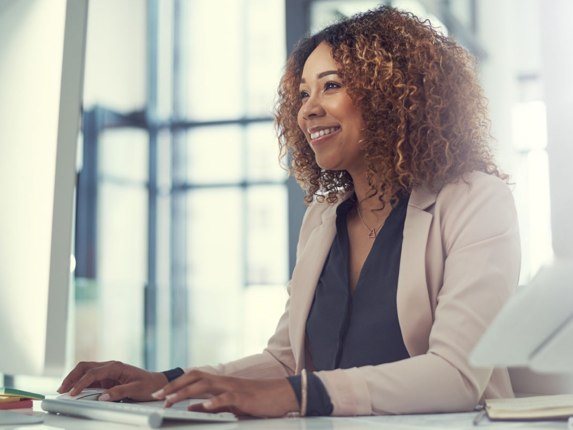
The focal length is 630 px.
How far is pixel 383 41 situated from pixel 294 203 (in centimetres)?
356

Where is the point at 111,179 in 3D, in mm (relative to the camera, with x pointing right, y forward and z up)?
(-1680, 6074, 343)

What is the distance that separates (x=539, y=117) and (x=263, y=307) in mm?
3093

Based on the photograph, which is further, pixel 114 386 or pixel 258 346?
pixel 258 346

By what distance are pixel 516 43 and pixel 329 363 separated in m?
4.72

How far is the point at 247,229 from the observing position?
6315mm

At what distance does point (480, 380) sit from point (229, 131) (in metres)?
5.65

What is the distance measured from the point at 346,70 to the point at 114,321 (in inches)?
194

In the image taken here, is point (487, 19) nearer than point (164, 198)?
Yes

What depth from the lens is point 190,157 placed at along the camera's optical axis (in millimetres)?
6640

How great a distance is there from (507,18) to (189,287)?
3887 millimetres

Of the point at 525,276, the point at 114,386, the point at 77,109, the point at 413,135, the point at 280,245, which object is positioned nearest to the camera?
the point at 77,109

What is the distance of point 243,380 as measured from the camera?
2.92 ft

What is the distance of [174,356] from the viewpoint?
6381 millimetres

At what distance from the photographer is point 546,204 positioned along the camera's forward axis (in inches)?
209

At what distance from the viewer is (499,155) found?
4593 mm

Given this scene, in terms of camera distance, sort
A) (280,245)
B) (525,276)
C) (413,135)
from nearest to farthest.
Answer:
(413,135), (525,276), (280,245)

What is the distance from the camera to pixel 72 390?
3.74 ft

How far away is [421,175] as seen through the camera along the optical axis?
4.72 ft

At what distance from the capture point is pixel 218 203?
254 inches

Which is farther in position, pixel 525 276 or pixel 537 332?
pixel 525 276

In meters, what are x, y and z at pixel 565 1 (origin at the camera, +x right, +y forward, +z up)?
(0.33, 0.75, 0.25)

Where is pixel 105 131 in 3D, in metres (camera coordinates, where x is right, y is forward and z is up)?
(-1.72, 6.00, 0.79)
